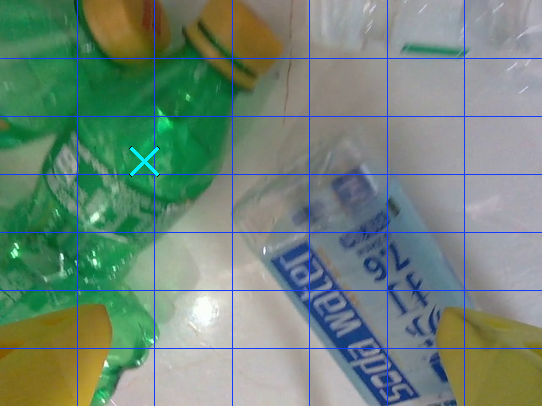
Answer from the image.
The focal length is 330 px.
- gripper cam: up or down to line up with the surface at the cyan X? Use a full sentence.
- In the camera picture, the jaws need to travel toward the surface at the cyan X by going up.
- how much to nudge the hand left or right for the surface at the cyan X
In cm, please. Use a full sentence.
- I need to move sideways to line up with the surface at the cyan X, and the move is 4.5 cm left.
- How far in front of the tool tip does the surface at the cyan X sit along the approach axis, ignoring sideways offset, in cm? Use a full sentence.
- Depth-wise, along the approach, the surface at the cyan X lies in front of the fingers by 4.1 cm.
